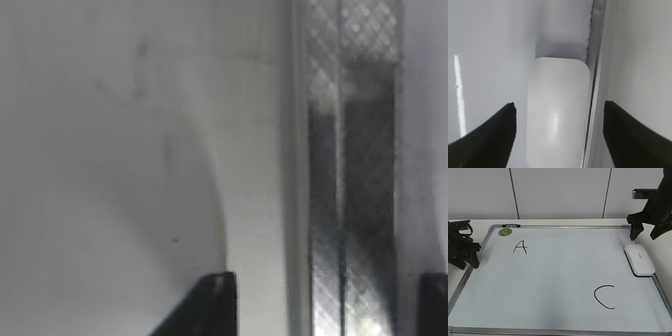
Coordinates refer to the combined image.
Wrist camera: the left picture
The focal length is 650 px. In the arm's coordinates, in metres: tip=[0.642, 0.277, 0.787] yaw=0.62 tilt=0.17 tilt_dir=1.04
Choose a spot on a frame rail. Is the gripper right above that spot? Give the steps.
Frame rail: pixel (347, 118)
Where the gripper would land: (316, 315)
Gap right in the picture ≈ 0.005 m
Gap up in the picture ≈ 0.038 m
Picture right, in the arm's axes = (cos(yaw), sin(yaw)) = (cos(0.62), sin(0.62)) = (0.814, 0.581)
Picture up, in the arm's axes = (-sin(yaw), cos(yaw)) = (-0.581, 0.814)
Move = gap right · picture right + gap up · picture up = 0.005 · (0.814, 0.581) + 0.038 · (-0.581, 0.814) = (-0.018, 0.034) m
New position = tip + move = (0.642, 0.277) + (-0.018, 0.034) = (0.624, 0.311) m
Distance to move = √((-0.018)² + 0.034²) = 0.038 m
Lined up (within 0.02 m)? 0.038 ≥ 0.02, so no
